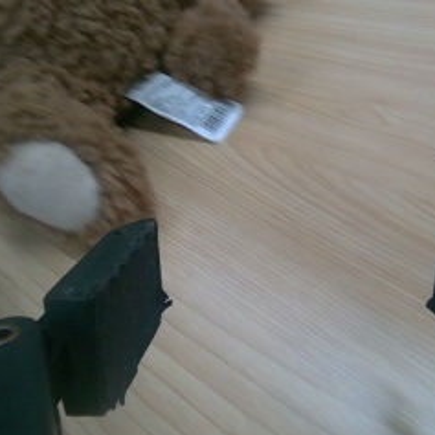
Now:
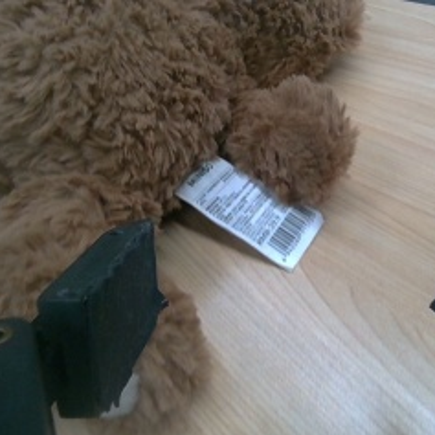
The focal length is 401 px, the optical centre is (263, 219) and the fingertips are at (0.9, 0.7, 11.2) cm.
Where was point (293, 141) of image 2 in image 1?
[211, 42]
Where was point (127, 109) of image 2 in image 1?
[81, 16]
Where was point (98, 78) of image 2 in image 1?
out of view
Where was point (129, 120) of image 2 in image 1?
[83, 24]
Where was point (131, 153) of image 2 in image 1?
[86, 50]
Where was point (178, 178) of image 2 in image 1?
[126, 79]
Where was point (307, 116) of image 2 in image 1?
[219, 20]
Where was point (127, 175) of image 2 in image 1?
[85, 70]
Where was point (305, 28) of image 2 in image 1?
out of view
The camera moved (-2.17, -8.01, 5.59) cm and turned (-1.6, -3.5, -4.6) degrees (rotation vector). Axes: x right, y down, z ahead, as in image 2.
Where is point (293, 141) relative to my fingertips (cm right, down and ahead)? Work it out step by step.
In image 1: (211, 42)
Lens distortion: small
Corrected for the turn = (211, 42) rotated by (1.6, 3.5, 4.6) degrees = (250, 27)
Parallax in y = 27 − 141 = -114 px
Pixels from centre = 27 − 219 = -192 px
Depth = (focal length × move down − pixels from centre × move ahead) / parallax = (401 × (-8.01) − (-192) × 5.59) / (-114) = (-3212.01 − (-1073.28)) / (-114) = -2138.73 / (-114) = 18.8 cm
Right of the camera = (x − centre x) × depth / focal length = (293 − 263) × 18.8 / 401 = 1.4 cm
Down from the camera = (y − centre y) × depth / focal length = (141 − 219) × 18.8 / 401 = -3.7 cm
From the fingertips = (right, down, depth) − fingertips = (1.4, -3.7, 18.8) − (0.9, 0.7, 11.2) = (0.5, -4.4, 7.6) cm
Between the fingers? no
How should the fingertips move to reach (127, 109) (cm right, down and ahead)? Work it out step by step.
In image 1: (81, 16)
Lens distortion: small
Corrected for the turn = (81, 16) rotated by (1.6, 3.5, 4.6) degrees = (124, -6)
Parallax in y = -6 − 109 = -115 px
Pixels from centre = -6 − 219 = -225 px
Depth = (focal length × move down − pixels from centre × move ahead) / parallax = (401 × (-8.01) − (-225) × 5.59) / (-115) = (-3212.01 − (-1257.75)) / (-115) = -1954.26 / (-115) = 17.0 cm
Right of the camera = (x − centre x) × depth / focal length = (127 − 263) × 17.0 / 401 = -5.8 cm
Down from the camera = (y − centre y) × depth / focal length = (109 − 219) × 17.0 / 401 = -4.7 cm
From the fingertips = (right, down, depth) − fingertips = (-5.8, -4.7, 17.0) − (0.9, 0.7, 11.2) = (-6.7, -5.4, 5.8) cm
Between the fingers? no
